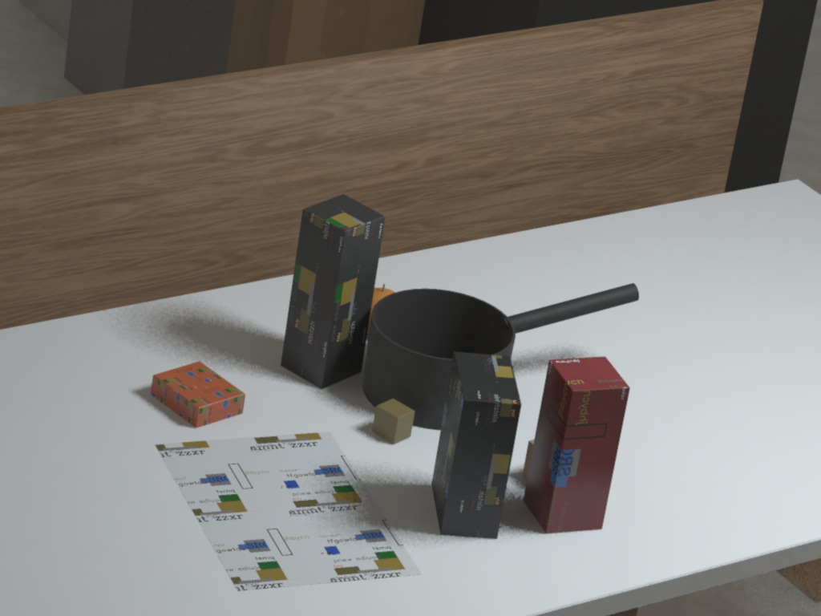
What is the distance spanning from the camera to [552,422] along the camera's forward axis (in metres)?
3.78

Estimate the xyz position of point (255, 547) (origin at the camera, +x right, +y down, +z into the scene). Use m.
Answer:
(-0.167, 0.257, 3.700)

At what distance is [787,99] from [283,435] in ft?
7.25

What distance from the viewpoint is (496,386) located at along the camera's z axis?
3730mm

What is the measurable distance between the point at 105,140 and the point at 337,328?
16.35 inches

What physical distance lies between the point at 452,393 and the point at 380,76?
739 millimetres

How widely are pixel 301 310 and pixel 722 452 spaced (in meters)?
0.52

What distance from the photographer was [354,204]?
3.98 meters

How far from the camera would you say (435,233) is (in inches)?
180.41

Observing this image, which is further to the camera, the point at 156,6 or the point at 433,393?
the point at 156,6

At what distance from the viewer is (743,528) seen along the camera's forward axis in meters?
3.88

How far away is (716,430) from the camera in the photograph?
4.07m

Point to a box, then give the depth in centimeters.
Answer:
(197, 394), 391.5 centimeters

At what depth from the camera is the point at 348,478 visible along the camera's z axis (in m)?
3.85

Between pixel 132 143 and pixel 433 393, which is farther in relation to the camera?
pixel 132 143

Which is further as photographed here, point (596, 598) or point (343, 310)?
point (343, 310)

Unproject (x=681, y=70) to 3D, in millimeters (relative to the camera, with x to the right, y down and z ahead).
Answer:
(370, -325, 4701)

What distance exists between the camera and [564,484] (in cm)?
378.2
